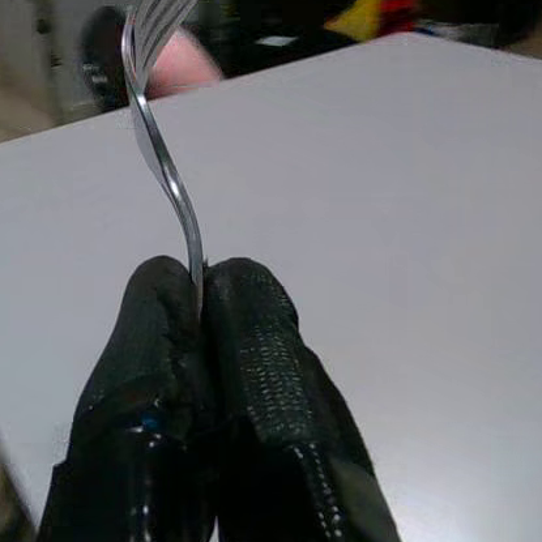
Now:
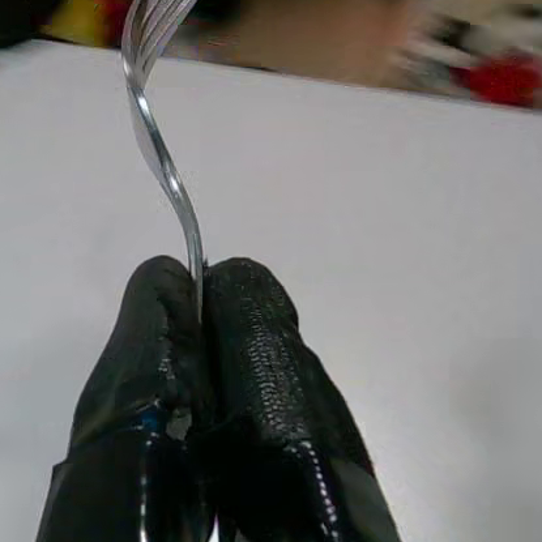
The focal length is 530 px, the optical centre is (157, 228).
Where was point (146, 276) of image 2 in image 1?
on the gripper
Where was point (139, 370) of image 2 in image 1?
on the gripper
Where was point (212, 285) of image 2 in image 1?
on the gripper
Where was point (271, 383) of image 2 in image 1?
on the gripper
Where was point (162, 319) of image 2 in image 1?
on the gripper
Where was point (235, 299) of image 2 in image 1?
on the gripper
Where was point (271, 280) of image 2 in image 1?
on the gripper
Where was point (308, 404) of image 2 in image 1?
on the gripper
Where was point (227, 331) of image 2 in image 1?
on the gripper
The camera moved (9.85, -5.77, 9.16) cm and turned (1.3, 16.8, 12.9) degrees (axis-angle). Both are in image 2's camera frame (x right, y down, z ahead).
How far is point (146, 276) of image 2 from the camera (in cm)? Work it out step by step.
In image 1: it moves with the camera, so can't triangulate
Depth by eye ~ 8.2 cm
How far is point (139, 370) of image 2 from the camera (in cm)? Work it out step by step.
In image 1: it moves with the camera, so can't triangulate
Depth by eye ~ 6.4 cm
